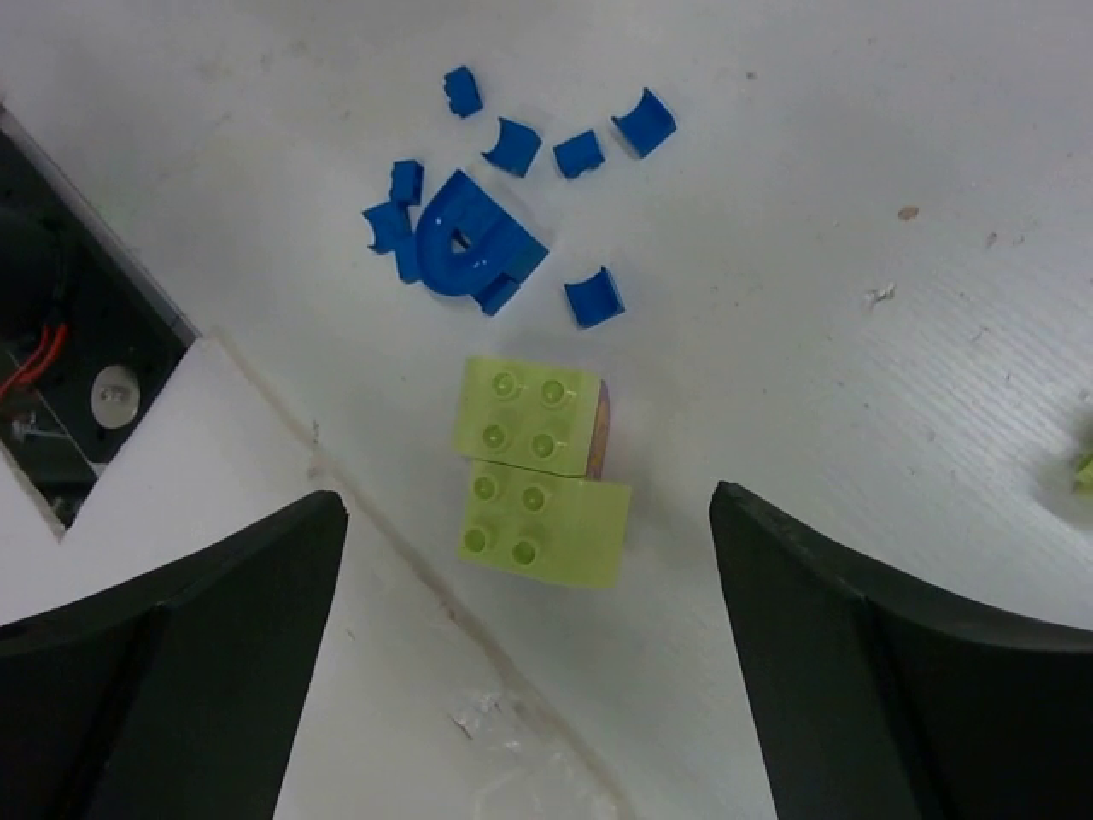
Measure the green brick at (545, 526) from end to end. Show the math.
Actual size ≈ 4.9 cm
Edge pixels: (465, 513), (622, 540)
Size in the image = sqrt((622 - 465)^2 + (540 - 513)^2) = 159 px
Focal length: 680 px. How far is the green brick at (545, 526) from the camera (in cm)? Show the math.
Distance from the camera = focal length * actual size / size in the image = 680 * 4.9 / 159 = 21.0 cm
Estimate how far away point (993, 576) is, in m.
0.193
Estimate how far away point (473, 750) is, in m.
0.241
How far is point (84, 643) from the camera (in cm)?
7.0
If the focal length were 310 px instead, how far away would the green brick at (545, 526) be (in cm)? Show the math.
Distance from the camera = focal length * actual size / size in the image = 310 * 4.9 / 159 = 9.6 cm
